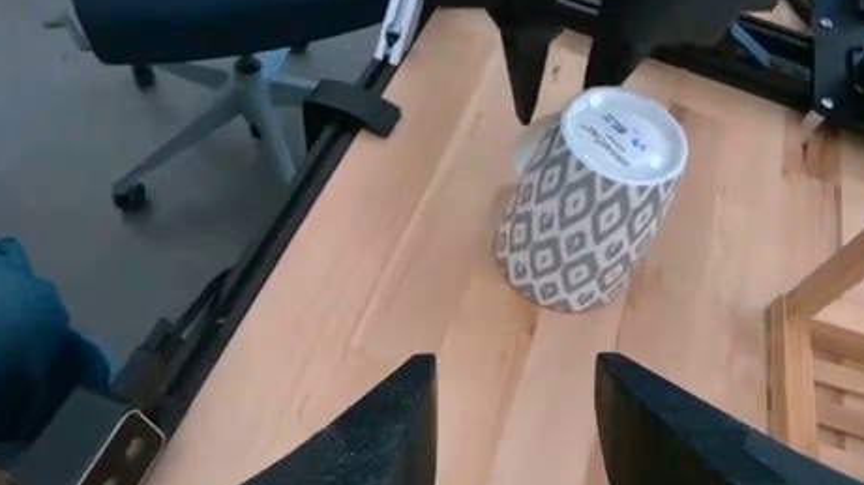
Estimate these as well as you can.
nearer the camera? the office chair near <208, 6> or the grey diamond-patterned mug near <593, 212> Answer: The grey diamond-patterned mug.
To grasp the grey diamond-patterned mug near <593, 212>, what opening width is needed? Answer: About 3.0 inches.
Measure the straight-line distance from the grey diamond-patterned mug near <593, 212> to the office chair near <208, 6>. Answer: About 30.7 inches.
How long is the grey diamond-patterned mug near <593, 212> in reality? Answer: About 4.9 inches.
